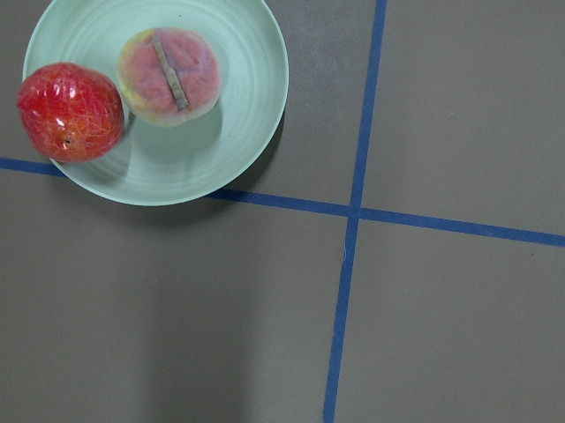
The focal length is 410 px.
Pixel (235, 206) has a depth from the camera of 37.1 cm.
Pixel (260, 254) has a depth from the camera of 36.8 cm.
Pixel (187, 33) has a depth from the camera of 31.8 cm.
